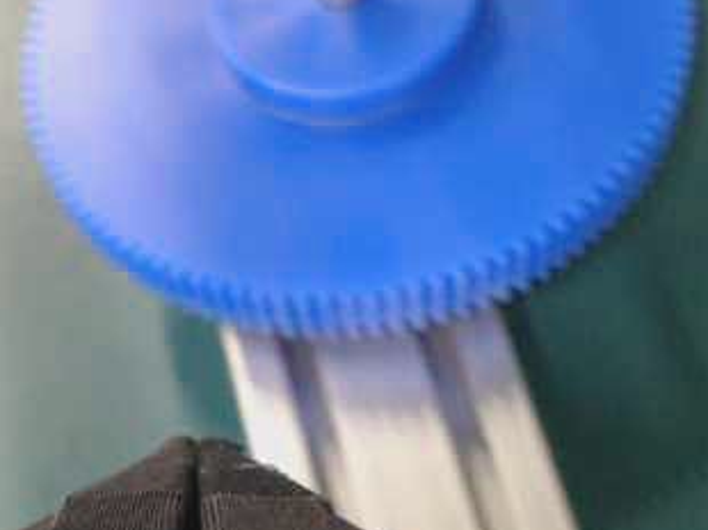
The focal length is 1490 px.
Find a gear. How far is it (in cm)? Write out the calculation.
Location: (307, 161)
Opposite edges: (26, 102), (681, 102)
Apparent size = 681 - 26 = 655 px
True size ~ 13.9 cm
Distance = focal length * true size / apparent size = 1490 * 13.9 / 655 = 31.6 cm
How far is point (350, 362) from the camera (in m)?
0.316
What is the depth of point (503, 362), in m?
0.307
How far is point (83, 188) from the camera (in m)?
0.314
